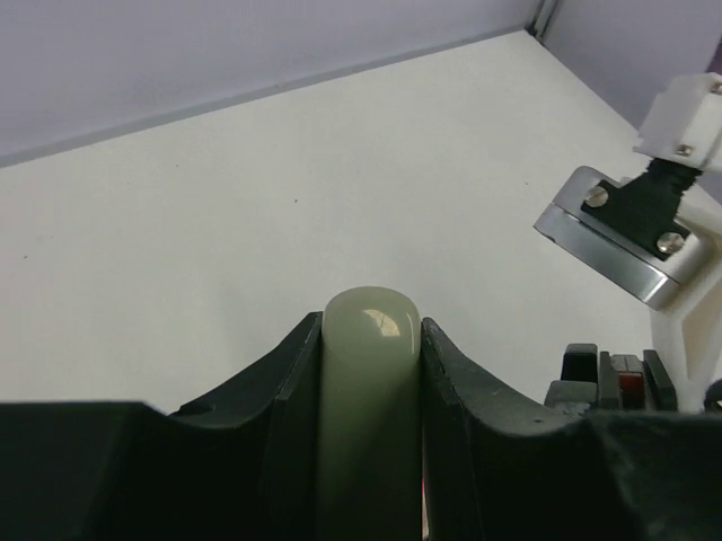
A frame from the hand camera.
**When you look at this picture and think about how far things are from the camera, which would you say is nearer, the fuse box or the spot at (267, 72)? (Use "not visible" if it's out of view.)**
not visible

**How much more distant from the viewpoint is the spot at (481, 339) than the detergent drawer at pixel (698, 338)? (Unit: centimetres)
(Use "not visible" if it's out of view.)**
not visible

